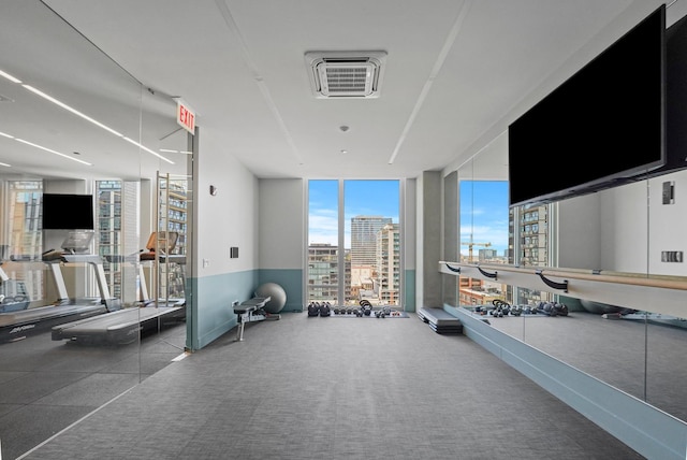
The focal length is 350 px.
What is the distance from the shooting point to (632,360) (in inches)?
94.2

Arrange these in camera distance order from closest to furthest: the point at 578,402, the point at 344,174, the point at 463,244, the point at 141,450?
1. the point at 141,450
2. the point at 578,402
3. the point at 463,244
4. the point at 344,174

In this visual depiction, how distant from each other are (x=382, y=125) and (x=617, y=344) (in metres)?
3.25

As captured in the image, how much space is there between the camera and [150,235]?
171 inches

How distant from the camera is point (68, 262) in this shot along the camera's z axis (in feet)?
8.74

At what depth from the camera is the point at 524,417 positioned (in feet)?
9.05

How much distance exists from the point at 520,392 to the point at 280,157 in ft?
15.7

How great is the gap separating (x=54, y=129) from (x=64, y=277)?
3.54ft

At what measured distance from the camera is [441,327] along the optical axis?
5.55m

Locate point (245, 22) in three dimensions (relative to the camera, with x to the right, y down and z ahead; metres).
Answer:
(-0.68, -1.44, 2.46)

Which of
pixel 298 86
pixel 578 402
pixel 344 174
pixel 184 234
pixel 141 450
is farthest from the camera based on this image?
pixel 344 174

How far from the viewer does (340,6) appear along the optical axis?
2.31 metres

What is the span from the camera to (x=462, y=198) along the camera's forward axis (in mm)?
6023

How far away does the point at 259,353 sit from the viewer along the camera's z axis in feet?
14.7

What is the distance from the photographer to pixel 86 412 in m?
2.81

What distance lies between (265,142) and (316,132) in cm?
90

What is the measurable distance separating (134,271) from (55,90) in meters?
1.87

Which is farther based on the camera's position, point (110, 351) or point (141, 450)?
point (110, 351)

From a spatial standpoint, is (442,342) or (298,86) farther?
(442,342)

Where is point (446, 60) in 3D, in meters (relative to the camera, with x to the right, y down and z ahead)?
(0.86, -1.42, 2.96)

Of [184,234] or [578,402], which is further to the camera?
[184,234]

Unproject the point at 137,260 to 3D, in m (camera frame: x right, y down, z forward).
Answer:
(-2.27, 0.34, 3.92)

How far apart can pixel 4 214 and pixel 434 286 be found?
6300mm
